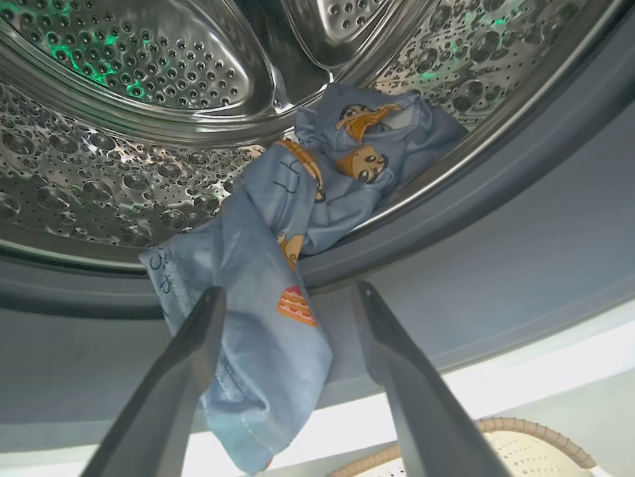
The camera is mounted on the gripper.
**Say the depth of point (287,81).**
39.2 centimeters

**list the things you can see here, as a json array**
["blue printed cloth", "metal washer drum", "grey rubber door seal", "two gripper fingers", "basket with woven rim"]

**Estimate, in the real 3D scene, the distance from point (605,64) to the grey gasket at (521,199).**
5.5 centimeters

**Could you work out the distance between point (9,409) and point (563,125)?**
23.5 centimeters

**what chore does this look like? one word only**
laundry

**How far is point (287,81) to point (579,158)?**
33.9 centimeters

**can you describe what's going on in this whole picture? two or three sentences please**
a gripper's two dark fingers are reaching toward a blue cloth with a cartoon print that's draped over the rim of a washing machine opening. behind it is a shiny perforated metal drum with some green light reflecting off it. part of a woven-rimmed basket shows at the bottom right.

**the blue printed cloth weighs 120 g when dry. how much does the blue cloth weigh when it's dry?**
it weighs 120 g when dry.

